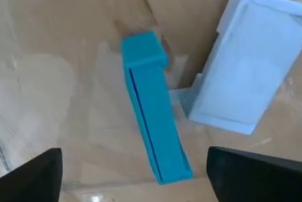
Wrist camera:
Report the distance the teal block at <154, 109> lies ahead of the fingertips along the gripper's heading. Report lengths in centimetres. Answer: 1.1 cm
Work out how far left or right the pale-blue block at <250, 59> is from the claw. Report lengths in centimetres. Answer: Right: 4.9 cm
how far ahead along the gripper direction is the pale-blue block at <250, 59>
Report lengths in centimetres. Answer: 2.9 cm
